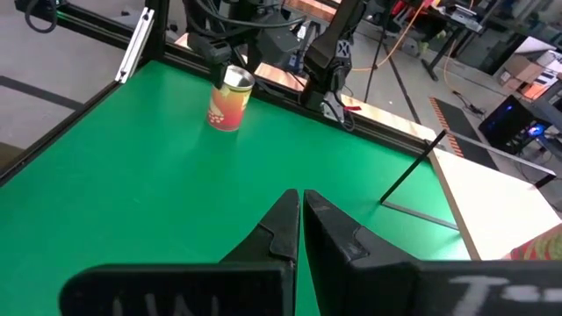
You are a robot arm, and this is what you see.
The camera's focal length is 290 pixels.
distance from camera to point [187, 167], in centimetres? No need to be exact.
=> Around 43 centimetres.
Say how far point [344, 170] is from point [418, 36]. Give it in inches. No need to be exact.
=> Around 178 inches.
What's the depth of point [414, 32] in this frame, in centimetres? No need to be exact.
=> Around 419 centimetres.
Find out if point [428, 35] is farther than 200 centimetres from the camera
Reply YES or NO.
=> YES.
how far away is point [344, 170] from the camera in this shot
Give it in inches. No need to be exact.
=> Around 22 inches.
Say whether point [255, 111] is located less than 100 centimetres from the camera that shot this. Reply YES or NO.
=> YES.
